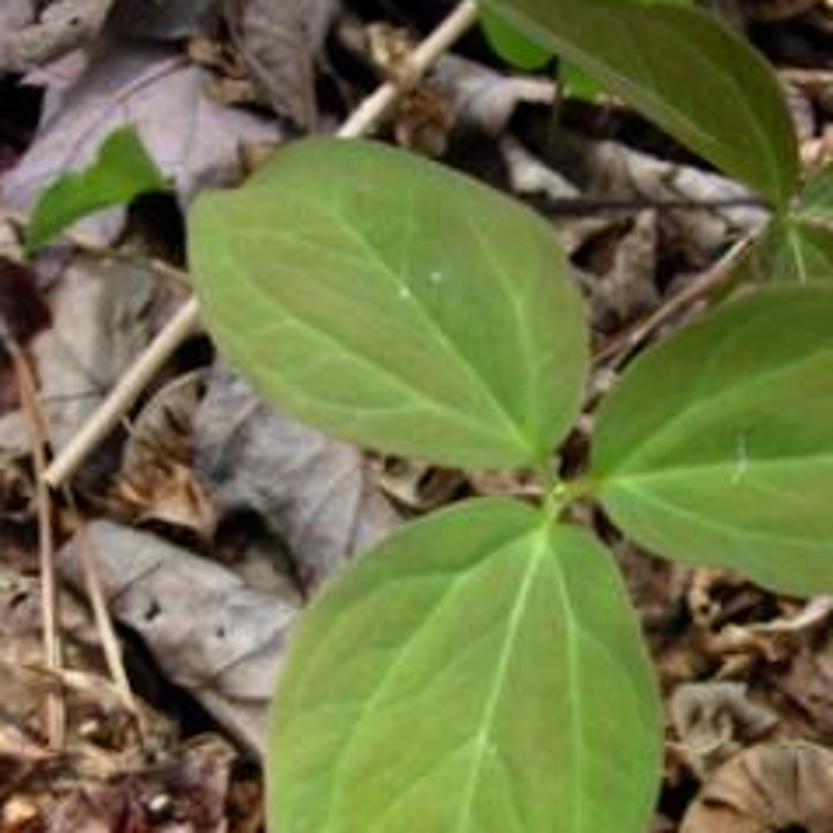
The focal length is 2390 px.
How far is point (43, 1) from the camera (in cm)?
46.8
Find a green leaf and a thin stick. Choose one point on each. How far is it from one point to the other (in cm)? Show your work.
Green leaf: pixel (453, 803), depth: about 31.1 cm
Thin stick: pixel (190, 306), depth: about 44.4 cm
Difference in the image plane: about 9.8 cm
Depth difference = 44.4 - 31.1 = 13.3 cm
Straight-line distance = sqrt(difference in the image plane^2 + depth difference^2) = sqrt(9.8^2 + 13.3^2) = 16.5 cm
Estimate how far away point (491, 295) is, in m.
0.339
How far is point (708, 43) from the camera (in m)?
0.355
